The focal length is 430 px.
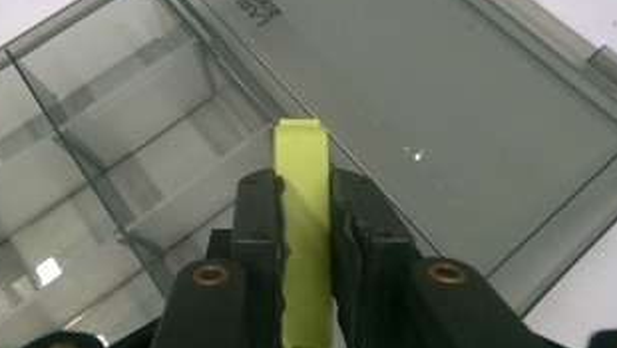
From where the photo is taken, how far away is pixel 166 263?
6.77 inches

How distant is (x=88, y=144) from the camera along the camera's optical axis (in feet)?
0.540

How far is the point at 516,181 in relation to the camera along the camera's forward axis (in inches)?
7.39

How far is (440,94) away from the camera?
20.1 cm

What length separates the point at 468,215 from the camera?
182 millimetres

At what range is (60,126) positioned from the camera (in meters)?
0.149

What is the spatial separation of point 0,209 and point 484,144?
20.1 centimetres

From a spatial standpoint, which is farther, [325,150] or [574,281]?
[574,281]

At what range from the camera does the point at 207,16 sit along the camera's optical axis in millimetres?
204

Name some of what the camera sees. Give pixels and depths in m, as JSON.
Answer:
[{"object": "yellow-green clip", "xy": [301, 201], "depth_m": 0.090}]

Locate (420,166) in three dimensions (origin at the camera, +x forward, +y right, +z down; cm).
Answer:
(18.8, 4.7, -0.3)

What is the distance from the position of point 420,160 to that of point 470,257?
0.044 metres

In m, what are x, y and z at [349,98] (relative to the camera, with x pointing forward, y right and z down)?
(0.198, 0.018, -0.034)

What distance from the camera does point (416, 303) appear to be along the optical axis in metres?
0.067

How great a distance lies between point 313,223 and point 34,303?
10.3cm

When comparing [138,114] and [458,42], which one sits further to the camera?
[458,42]

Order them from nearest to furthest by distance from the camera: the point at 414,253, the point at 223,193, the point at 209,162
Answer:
the point at 414,253
the point at 223,193
the point at 209,162

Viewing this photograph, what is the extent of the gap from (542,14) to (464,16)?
0.115ft
